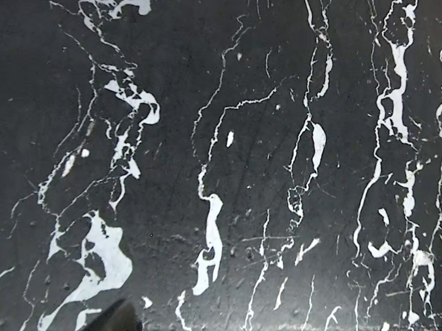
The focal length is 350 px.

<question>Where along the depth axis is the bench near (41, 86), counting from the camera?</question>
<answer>about 21.0 cm</answer>
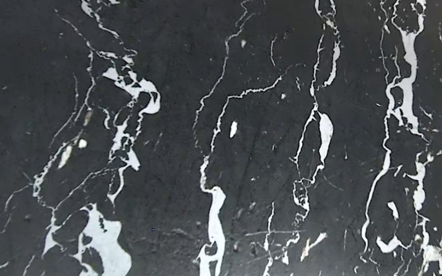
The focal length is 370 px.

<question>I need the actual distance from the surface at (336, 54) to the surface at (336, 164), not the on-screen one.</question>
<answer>about 6.3 cm</answer>
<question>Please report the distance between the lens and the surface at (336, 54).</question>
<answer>about 21.5 cm</answer>
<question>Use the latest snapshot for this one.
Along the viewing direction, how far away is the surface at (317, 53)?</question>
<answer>about 21.5 cm</answer>
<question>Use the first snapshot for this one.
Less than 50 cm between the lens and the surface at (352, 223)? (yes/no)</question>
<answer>yes</answer>
